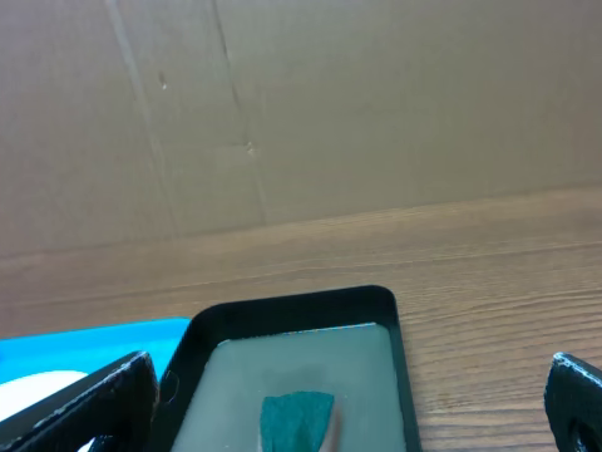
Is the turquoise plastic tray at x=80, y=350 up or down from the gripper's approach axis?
To aim directly at the turquoise plastic tray at x=80, y=350, the end effector must shift, in its own frame, down.
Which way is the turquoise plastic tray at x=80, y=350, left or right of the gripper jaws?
With the gripper as reference, the turquoise plastic tray at x=80, y=350 sits to the left.
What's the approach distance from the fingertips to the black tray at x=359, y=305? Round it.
Ignoring sideways offset, the black tray at x=359, y=305 is ahead of the fingertips along the approach axis by 24 centimetres.
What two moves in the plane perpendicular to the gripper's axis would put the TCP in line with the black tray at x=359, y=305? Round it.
The in-plane displacement from the gripper axis to the black tray at x=359, y=305 amounts to 1 centimetre to the right and 15 centimetres down.
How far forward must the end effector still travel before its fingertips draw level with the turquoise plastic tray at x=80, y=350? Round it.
For the fingertips to be even with the turquoise plastic tray at x=80, y=350, the arm must advance 25 centimetres.
